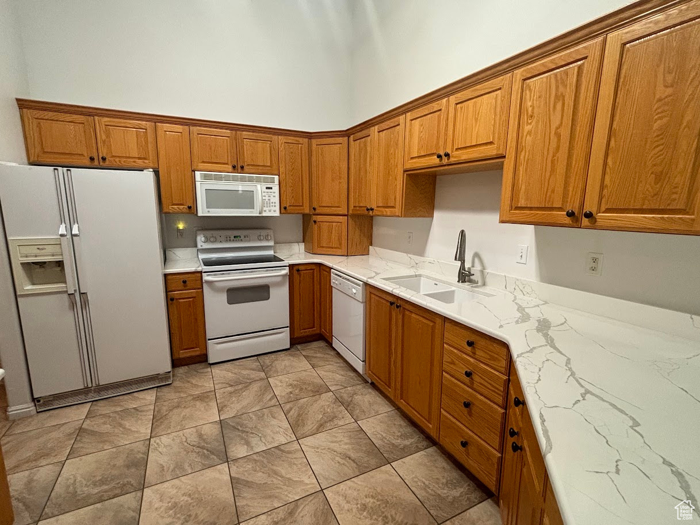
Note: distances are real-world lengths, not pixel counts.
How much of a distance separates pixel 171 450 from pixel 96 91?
3.04 metres

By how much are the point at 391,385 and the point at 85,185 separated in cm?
257

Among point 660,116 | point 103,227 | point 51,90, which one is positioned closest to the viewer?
point 660,116

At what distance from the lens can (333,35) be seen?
11.8ft

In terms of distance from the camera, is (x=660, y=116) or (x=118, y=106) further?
(x=118, y=106)

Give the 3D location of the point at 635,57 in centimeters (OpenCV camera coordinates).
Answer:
(106, -76, 117)

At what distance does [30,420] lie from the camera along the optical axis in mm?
2195

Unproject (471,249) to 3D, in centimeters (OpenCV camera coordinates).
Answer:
(89, -9, 231)

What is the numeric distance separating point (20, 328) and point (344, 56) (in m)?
3.93

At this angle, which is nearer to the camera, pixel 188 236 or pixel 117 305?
pixel 117 305

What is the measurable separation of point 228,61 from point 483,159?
113 inches

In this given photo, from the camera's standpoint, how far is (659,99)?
1.12 metres

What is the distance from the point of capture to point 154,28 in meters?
2.92

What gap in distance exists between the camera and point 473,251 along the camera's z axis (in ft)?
7.52

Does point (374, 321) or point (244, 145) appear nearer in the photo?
point (374, 321)

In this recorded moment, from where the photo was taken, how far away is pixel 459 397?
169cm

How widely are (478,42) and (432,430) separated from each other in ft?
8.54

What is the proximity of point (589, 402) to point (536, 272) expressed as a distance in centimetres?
112

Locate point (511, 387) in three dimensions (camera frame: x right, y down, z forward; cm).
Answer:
(70, 54, 136)

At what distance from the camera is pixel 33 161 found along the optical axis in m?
2.43

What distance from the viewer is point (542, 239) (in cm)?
183

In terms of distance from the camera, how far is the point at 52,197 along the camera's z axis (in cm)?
210

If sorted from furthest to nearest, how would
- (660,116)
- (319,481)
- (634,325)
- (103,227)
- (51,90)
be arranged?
(51,90)
(103,227)
(319,481)
(634,325)
(660,116)
